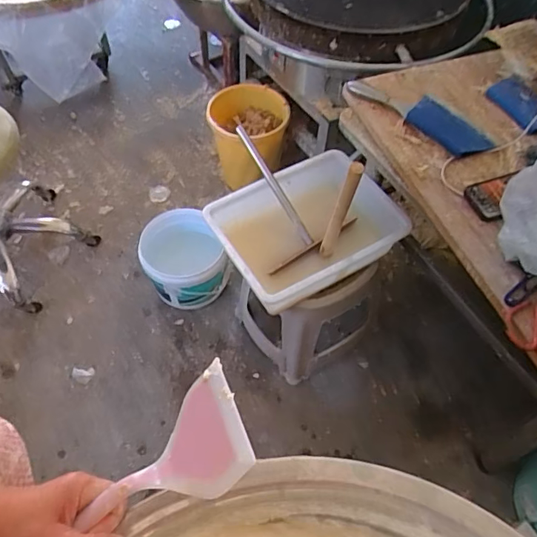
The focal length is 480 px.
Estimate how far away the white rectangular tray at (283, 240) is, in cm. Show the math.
Opposite edges: (233, 265), (378, 187)
Physical span: about 35.1 cm
Span in pixels = sqrt((378 - 233)^2 + (265 - 187)^2) = 165 px
Distance = focal length * physical span / span in pixels = 480 * 35.1 / 165 = 102.1 cm
